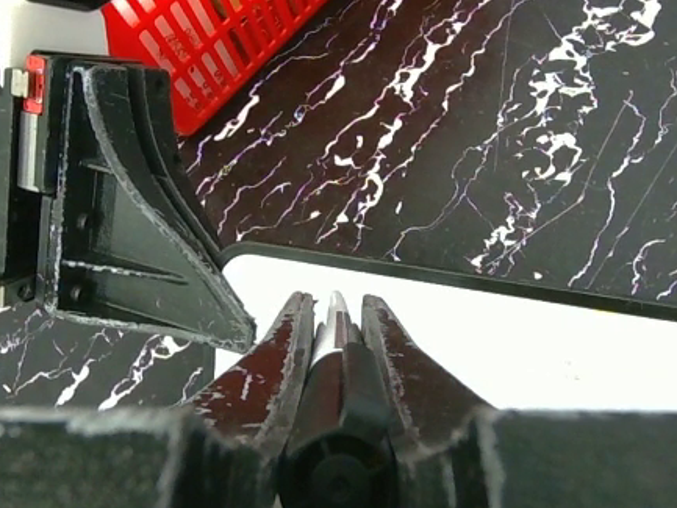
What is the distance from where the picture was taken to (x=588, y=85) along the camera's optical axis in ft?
1.378

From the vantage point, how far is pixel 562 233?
370mm

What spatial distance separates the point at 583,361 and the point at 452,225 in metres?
0.199

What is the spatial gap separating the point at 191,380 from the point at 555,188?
0.260 m

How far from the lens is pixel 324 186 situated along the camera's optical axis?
0.438 metres

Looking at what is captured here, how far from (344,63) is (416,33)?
0.207 feet

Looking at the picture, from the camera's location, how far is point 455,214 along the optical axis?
0.396m

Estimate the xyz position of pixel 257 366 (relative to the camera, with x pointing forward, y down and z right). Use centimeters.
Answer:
(11.0, 2.0, -1.5)

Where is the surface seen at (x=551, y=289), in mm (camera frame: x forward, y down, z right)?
(200, 12, 70)

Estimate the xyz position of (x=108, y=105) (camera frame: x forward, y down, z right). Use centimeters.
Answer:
(22.5, -5.5, -8.5)

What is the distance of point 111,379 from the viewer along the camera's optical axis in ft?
1.324

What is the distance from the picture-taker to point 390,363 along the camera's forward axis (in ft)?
0.359

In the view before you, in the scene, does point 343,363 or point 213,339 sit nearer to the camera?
point 343,363

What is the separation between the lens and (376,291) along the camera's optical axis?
224 mm

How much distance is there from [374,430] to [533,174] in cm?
35.0

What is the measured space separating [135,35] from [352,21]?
0.200 meters

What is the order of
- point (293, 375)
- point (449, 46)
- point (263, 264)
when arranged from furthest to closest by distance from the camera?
point (449, 46), point (263, 264), point (293, 375)

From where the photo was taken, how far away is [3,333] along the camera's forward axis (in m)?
0.448

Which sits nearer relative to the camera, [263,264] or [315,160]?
[263,264]

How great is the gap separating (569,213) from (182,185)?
23.9 cm

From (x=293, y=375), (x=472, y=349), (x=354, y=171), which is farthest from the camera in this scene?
(x=354, y=171)

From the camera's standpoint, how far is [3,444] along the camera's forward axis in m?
0.034
